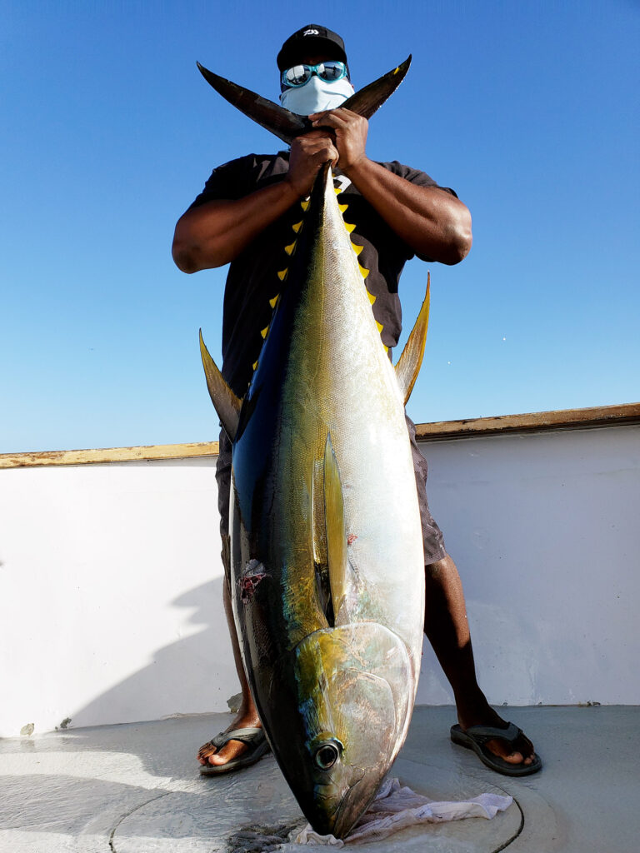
Along the camera's viewing axis, the face mask is 2.17 metres out.
The actual length of the sunglasses is close to 0.16 metres.
Between the white towel and the sunglasses, the nearer to the camera turns out to be the white towel.
From the image, the width of the flip flop sandal @ (486, 754) is estimated at 0.11 metres.
